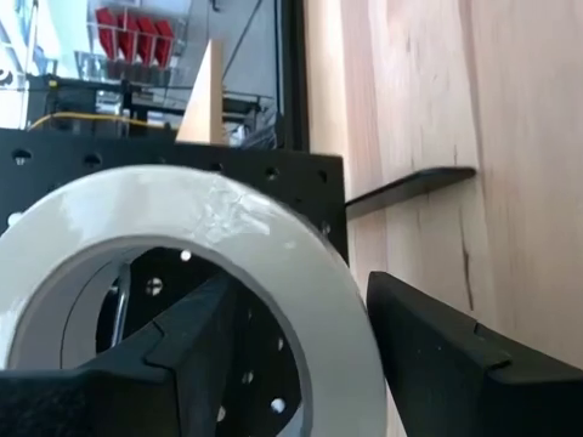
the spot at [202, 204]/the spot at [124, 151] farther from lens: The spot at [124, 151].
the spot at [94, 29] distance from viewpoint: 409.3 centimetres.
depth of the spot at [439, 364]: 7.3 centimetres.
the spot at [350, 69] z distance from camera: 23.5 centimetres.
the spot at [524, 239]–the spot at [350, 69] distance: 14.7 centimetres.
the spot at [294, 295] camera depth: 8.5 centimetres.
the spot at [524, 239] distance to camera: 13.1 centimetres.
